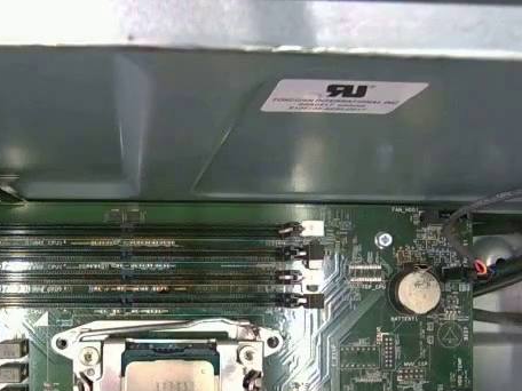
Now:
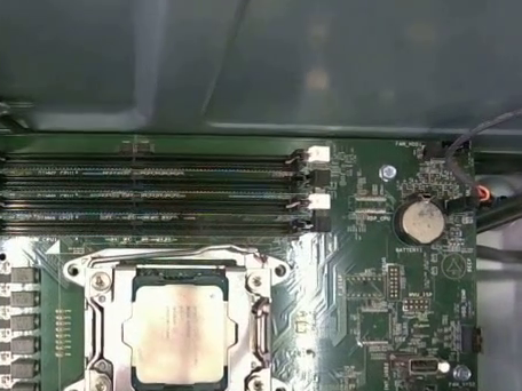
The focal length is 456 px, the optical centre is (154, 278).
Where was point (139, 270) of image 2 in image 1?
[128, 344]
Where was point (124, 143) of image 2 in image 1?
[113, 211]
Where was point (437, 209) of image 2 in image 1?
[434, 279]
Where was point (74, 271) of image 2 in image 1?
[63, 344]
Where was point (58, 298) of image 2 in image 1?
[47, 372]
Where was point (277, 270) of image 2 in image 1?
[270, 341]
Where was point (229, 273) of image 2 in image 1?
[220, 347]
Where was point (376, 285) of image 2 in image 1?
[370, 355]
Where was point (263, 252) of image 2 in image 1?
[256, 323]
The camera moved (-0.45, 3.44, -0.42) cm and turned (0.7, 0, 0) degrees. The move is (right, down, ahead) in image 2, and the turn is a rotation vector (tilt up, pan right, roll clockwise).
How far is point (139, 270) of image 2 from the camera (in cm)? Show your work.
Same point in image 1: (128, 344)
Lens distortion: small
Without the rotation = (128, 344) rotated by (-0.7, 0, 0) degrees = (128, 350)
Disparity in y = 350 - 270 = 80 px
Pixels from centre = 350 - 278 = 72 px
Depth = (focal length × move down - pixels from centre × move ahead) / disparity = (456 × 3.44 - 72 × (-0.42)) / 80 = (1568.64 - (-30.24)) / 80 = 1598.88 / 80 = 20.0 cm
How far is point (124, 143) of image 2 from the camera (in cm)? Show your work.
Same point in image 1: (113, 211)
Lens distortion: small
Without the rotation = (113, 211) rotated by (-0.7, 0, 0) degrees = (113, 217)
Disparity in y = 217 - 143 = 74 px
Pixels from centre = 217 - 278 = -61 px
Depth = (focal length × move down - pixels from centre × move ahead) / disparity = (456 × 3.44 - (-61) × (-0.42)) / 74 = (1568.64 - 25.62) / 74 = 1543.02 / 74 = 20.9 cm
